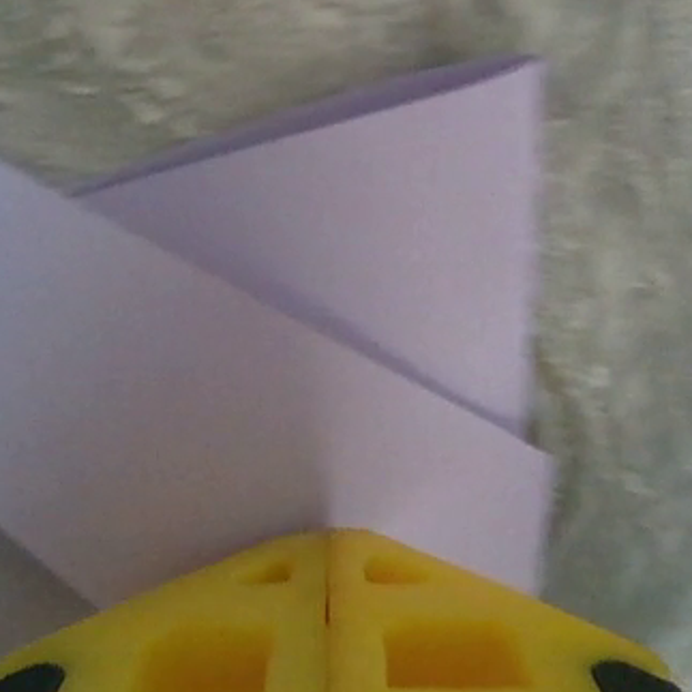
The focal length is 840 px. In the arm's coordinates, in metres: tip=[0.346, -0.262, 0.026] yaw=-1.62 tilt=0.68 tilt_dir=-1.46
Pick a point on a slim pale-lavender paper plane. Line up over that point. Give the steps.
Slim pale-lavender paper plane: pixel (168, 367)
Spot straight below the gripper: (270, 534)
Gap right in the picture ≈ -0.017 m
Gap up in the picture ≈ 0.030 m
Picture right, in the arm's axes = (cos(yaw), sin(yaw)) = (cos(-1.62), sin(-1.62)) = (-0.049, -0.999)
Picture up, in the arm's axes = (-sin(yaw), cos(yaw)) = (0.999, -0.049)
Move = gap right × picture right + gap up × picture up = -0.017 × (-0.049, -0.999) + 0.030 × (0.999, -0.049) = (0.031, 0.016) m
Target = tip + move = (0.346, -0.262) + (0.031, 0.016) = (0.377, -0.246) m
Distance to move = √(0.031² + 0.016²) = 0.035 m
Lined up to begin with (within 0.02 m)? 0.035 ≥ 0.02, so no
